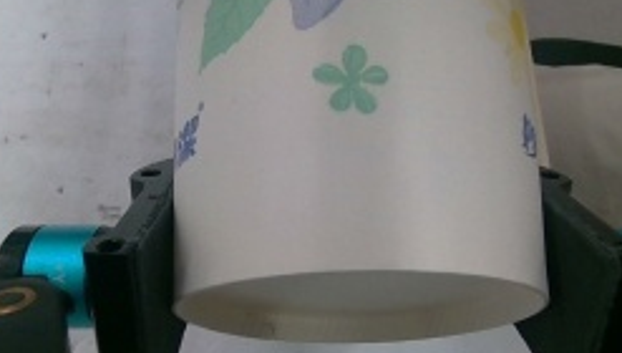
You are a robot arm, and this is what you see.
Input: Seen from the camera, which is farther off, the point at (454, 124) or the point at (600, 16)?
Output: the point at (600, 16)
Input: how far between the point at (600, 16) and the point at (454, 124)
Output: 983 mm
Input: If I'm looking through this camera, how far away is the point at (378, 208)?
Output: 66 mm
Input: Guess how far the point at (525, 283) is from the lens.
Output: 74 mm
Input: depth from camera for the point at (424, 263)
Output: 65 mm
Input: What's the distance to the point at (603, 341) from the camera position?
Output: 74 mm
